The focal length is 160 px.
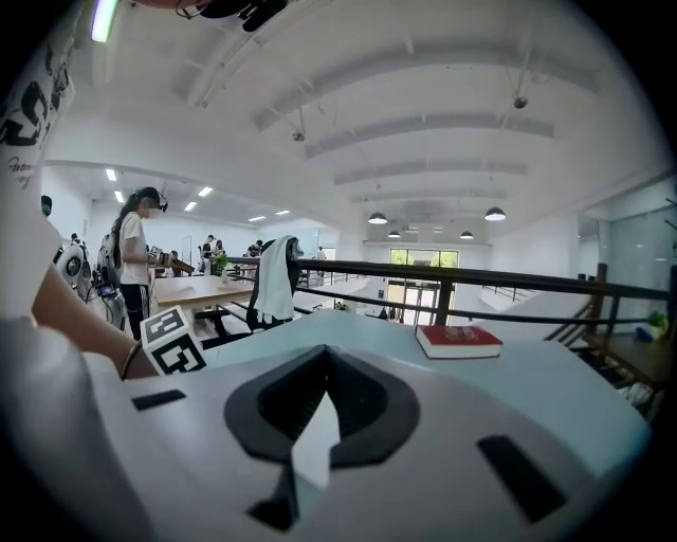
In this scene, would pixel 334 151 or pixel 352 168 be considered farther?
pixel 352 168

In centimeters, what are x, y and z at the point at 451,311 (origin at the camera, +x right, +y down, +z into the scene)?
(63.9, 22.3, 72.2)

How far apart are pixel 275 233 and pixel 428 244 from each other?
5.746m

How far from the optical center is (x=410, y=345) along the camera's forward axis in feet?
1.583

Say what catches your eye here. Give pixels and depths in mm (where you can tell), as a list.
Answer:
- person [134,253]
- red book [458,339]: 397 mm

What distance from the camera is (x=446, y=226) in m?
5.215

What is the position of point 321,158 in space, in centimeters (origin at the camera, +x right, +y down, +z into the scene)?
(-26.6, -291.2, 367.0)

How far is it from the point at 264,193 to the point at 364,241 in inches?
178.06

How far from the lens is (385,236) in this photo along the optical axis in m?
6.280

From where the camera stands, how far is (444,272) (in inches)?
28.11

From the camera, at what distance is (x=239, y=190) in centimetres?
245.3

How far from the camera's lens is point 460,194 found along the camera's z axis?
3898mm

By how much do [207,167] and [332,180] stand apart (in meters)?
3.627

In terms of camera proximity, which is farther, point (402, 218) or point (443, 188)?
point (402, 218)

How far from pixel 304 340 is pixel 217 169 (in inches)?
118.48

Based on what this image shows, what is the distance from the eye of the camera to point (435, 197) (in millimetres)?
4324

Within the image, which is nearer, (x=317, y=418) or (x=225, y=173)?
(x=317, y=418)

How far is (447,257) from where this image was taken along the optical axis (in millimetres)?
5297
